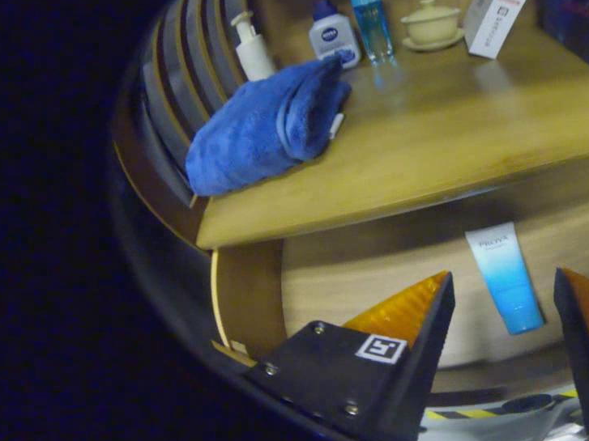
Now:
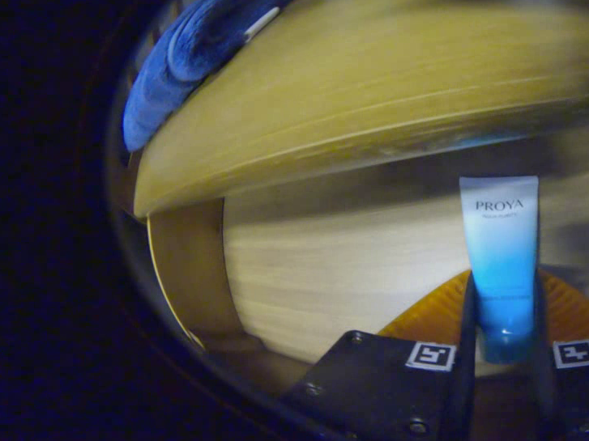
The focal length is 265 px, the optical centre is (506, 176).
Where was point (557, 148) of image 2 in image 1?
[526, 200]
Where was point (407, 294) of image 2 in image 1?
hidden
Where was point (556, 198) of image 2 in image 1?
[529, 232]
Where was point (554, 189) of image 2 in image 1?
[526, 227]
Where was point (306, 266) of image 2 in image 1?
[358, 294]
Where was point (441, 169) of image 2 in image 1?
[452, 226]
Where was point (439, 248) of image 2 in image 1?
[458, 270]
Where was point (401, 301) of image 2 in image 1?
hidden
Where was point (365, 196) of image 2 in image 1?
[404, 242]
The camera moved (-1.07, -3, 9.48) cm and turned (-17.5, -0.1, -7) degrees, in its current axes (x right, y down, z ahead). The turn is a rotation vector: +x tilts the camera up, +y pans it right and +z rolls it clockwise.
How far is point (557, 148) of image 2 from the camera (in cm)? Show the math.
Same point in image 1: (526, 200)
Lens distortion: small
Corrected for the turn = (526, 200) rotated by (17.5, 0.1, 7) degrees = (529, 121)
Shift in x = 529 - 557 = -28 px
Pixels from centre = 529 - 506 = 23 px
Depth = (focal length * move right - pixels from centre * move ahead) / shift = (265 * (-1.07) - 23 * 9.48) / (-28) = (-283.55 - 218.04) / (-28) = -501.59 / (-28) = 17.9 cm
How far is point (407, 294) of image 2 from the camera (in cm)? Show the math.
Same point in image 1: hidden, so can't triangulate
Estimated depth ~ 14.5 cm
